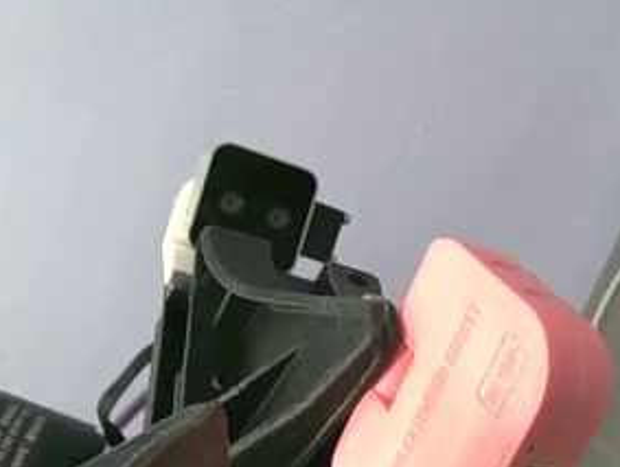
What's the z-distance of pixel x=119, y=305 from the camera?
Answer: 73.6 cm
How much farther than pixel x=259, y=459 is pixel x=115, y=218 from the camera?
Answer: 51.6 cm
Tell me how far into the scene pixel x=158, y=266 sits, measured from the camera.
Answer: 73.2 cm
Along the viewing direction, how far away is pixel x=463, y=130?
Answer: 72.2 cm
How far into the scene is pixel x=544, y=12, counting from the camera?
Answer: 71.0 cm
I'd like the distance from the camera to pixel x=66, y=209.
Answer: 72.4 cm
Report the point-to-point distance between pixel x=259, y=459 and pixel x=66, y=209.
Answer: 54.8 cm
